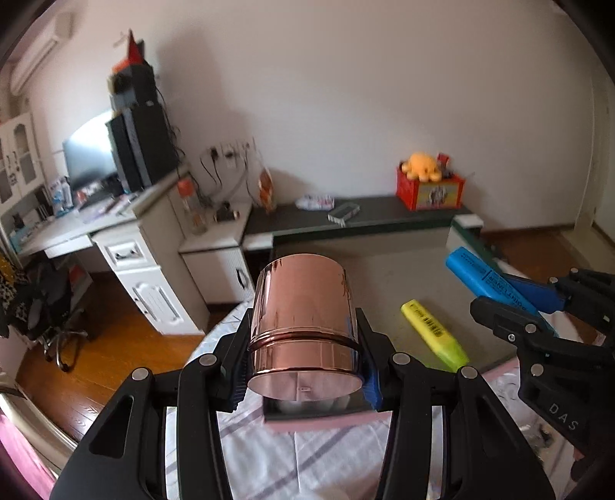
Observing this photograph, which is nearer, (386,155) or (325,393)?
(325,393)

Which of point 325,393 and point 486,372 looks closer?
point 325,393

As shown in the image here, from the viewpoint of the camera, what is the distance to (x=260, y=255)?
103.3 centimetres

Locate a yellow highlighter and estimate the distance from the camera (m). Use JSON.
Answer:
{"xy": [434, 332], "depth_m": 0.203}

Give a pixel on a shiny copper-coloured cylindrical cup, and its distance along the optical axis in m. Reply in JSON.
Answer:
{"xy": [303, 323], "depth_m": 0.077}

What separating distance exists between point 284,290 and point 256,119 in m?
1.110

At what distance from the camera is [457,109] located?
2.972 ft

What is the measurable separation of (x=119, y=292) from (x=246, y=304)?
168.9cm

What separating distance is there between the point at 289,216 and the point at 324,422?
101.4cm

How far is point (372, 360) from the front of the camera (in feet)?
0.247

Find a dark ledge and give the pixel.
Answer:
[384,215]

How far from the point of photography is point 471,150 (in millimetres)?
1036

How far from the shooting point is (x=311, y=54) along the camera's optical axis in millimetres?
792

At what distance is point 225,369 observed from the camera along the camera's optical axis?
0.228 feet

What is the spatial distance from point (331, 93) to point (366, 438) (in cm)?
117.3

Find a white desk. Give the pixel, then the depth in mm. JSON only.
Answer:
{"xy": [127, 246], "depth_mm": 723}

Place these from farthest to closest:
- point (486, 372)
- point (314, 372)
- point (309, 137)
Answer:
1. point (309, 137)
2. point (486, 372)
3. point (314, 372)

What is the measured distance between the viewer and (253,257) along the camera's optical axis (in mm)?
1022

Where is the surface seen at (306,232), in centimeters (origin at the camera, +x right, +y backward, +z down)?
(0.7, -31.0, -2.7)

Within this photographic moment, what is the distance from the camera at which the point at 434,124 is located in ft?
3.190

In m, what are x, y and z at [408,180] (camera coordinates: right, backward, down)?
(0.513, -1.012, -0.345)
